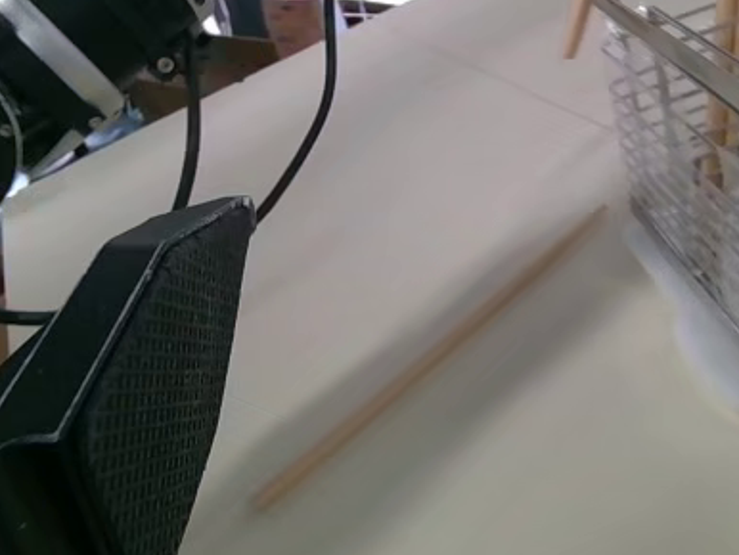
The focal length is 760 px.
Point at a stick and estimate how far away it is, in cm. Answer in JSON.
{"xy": [412, 377], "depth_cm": 35.0}
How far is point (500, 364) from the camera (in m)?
0.344
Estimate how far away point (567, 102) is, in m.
0.521
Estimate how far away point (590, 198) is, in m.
0.425
